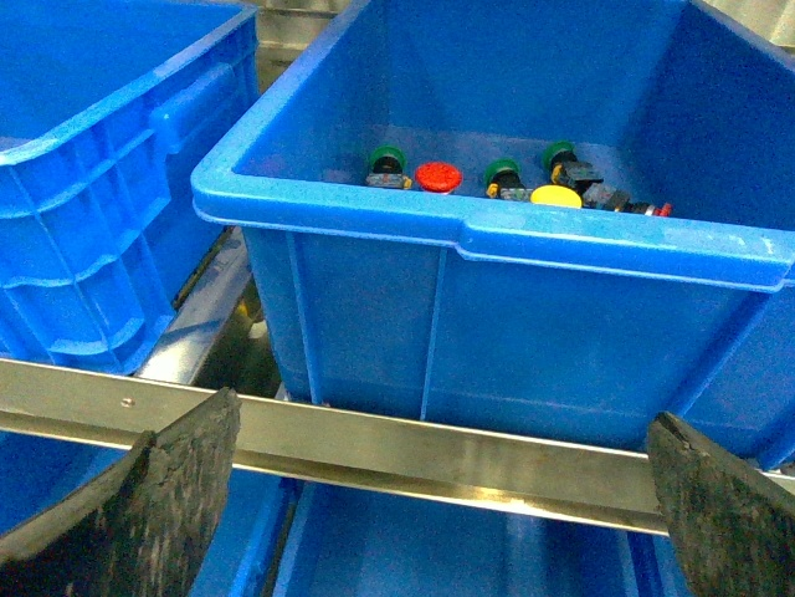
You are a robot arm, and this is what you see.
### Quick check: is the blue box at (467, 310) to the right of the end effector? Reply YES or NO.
YES

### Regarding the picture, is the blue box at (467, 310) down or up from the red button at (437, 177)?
Down

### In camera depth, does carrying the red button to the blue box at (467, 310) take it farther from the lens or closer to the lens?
Closer

